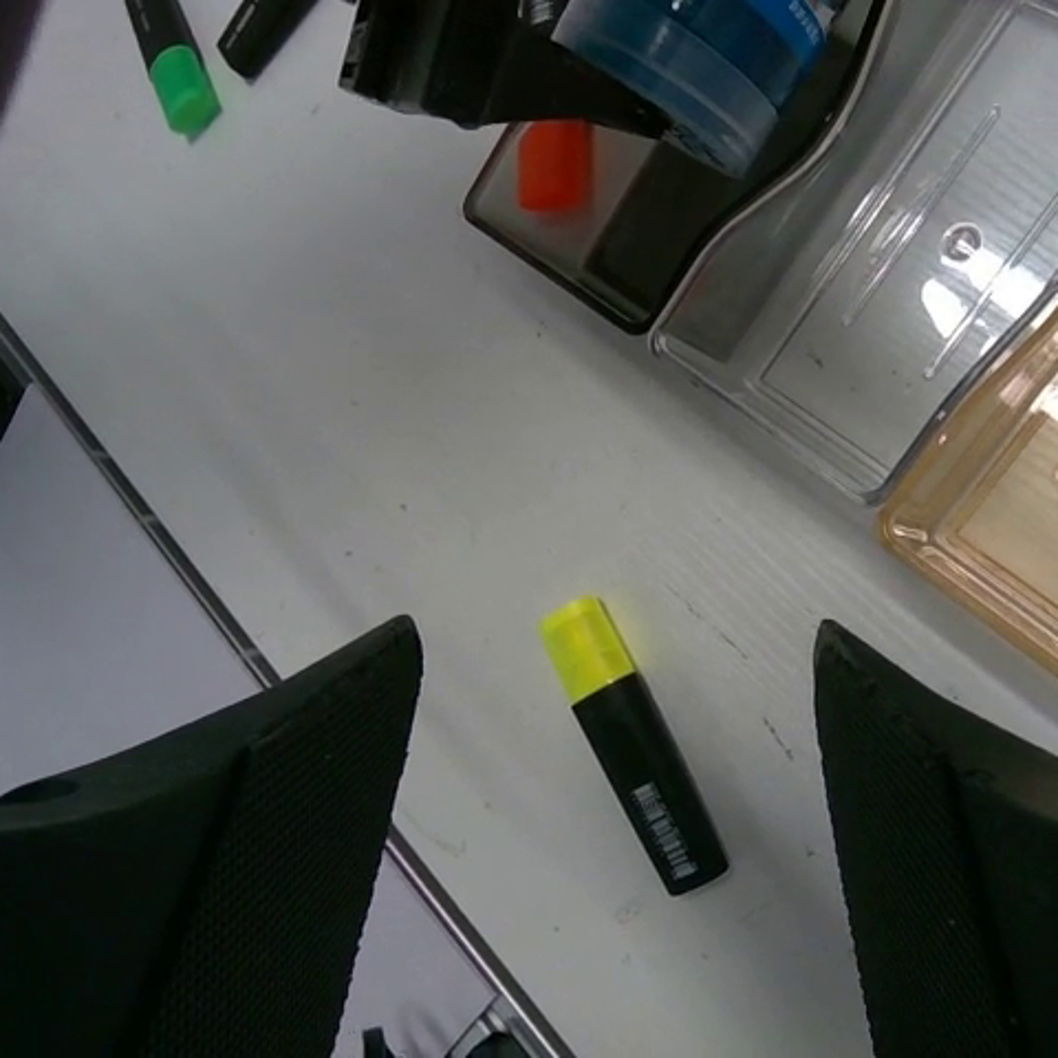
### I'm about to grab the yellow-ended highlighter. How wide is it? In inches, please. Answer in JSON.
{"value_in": 1.0}

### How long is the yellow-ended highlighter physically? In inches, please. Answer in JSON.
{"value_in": 4.1}

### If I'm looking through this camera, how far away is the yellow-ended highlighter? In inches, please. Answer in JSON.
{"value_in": 11.8}

